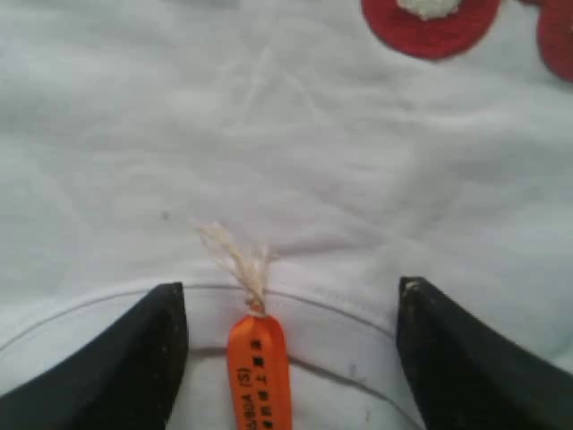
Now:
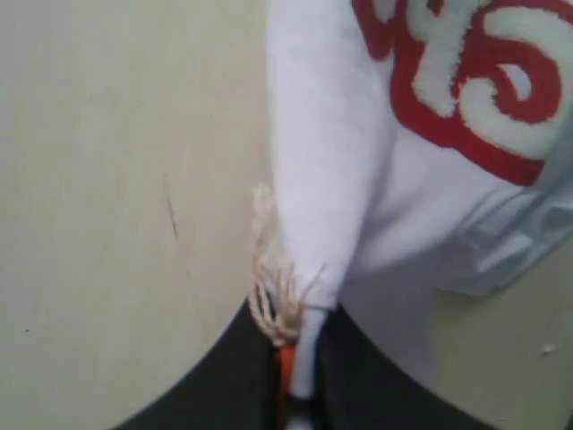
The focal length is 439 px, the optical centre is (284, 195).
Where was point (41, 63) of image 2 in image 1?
out of view
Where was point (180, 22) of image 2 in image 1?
[81, 109]
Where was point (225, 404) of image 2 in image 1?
on the gripper
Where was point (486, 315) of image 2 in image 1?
out of view
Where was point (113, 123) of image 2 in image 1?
out of view
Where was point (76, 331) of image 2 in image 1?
out of view
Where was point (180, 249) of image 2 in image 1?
out of view
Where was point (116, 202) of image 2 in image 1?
out of view
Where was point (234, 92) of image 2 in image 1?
[286, 270]
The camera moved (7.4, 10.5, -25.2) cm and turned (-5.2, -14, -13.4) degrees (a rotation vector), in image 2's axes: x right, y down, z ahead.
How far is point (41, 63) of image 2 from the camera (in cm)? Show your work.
Same point in image 1: out of view, so can't triangulate
Depth by eye ≈ 46.7 cm
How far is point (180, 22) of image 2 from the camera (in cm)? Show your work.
Same point in image 1: (81, 109)
Lens distortion: small
Without the rotation = (81, 109) rotated by (5.2, 14, 13.4) degrees = (224, 44)
Shift in x = 224 − 180 = 44 px
Pixels from centre = 224 − 284 = -60 px
Depth = (focal length × move right − pixels from centre × move ahead) / shift = (439 × 7.4 − (-60) × (-25.2)) / 44 = (3248.6 − 1512) / 44 = 1736.6 / 44 = 39.5 cm
